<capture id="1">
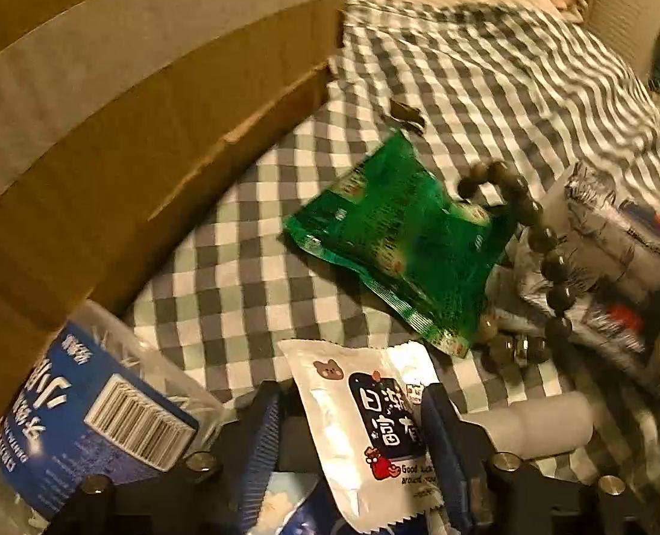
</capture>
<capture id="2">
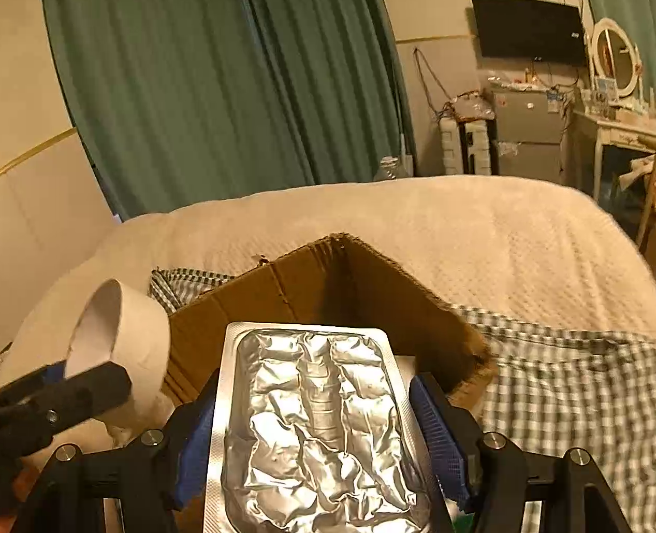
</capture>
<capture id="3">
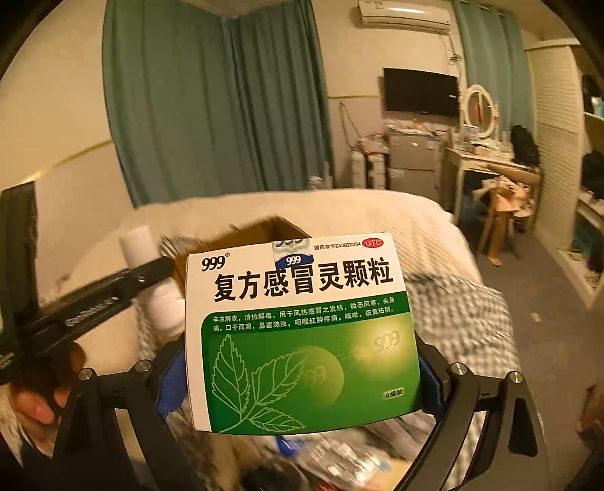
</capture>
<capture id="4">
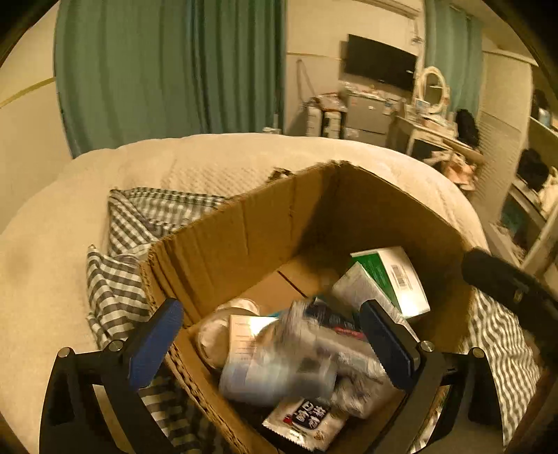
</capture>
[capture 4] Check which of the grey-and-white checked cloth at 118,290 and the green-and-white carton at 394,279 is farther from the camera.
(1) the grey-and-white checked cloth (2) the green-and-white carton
(1)
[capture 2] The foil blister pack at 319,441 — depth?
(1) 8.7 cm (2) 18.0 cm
(1)
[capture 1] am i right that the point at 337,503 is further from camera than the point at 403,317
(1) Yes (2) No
(2)
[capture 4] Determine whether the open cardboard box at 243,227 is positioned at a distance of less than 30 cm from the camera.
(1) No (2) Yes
(2)
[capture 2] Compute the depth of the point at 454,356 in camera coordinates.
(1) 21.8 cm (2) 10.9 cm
(1)
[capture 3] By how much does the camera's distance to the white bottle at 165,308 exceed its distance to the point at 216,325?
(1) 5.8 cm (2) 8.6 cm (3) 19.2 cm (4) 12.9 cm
(2)
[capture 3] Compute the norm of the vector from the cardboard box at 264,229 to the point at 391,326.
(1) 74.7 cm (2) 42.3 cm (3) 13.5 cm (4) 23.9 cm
(2)
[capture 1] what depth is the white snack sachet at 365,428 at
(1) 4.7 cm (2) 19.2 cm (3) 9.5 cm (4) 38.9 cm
(3)
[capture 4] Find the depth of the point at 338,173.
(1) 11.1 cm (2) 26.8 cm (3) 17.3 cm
(2)
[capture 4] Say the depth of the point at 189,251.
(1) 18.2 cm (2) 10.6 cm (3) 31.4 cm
(1)
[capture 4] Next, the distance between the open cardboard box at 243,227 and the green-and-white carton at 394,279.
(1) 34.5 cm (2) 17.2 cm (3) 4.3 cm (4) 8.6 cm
(2)
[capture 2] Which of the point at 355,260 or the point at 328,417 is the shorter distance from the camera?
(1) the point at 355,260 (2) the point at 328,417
(2)
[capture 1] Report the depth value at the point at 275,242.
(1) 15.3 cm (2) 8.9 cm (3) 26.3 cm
(1)
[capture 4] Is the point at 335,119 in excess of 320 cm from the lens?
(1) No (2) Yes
(1)
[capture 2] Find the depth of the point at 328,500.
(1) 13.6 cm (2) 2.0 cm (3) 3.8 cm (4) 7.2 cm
(4)
